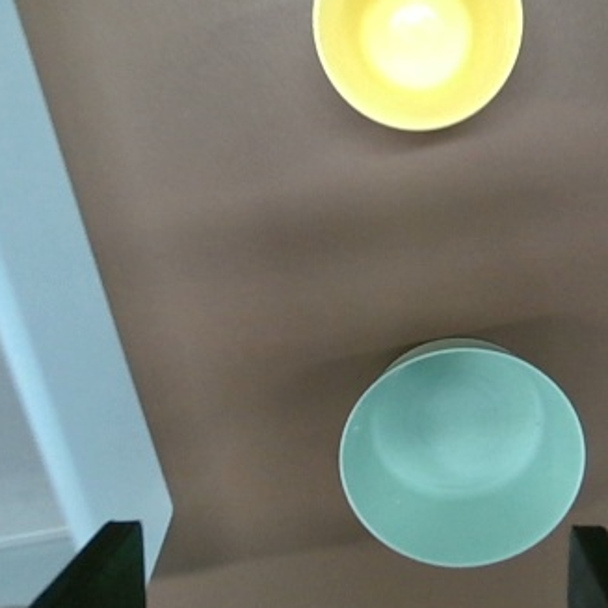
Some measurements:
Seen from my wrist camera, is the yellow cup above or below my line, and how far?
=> Up 16.6 centimetres.
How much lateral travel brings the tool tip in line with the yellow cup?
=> Right 1.6 centimetres.
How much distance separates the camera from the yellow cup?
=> 33.7 centimetres.
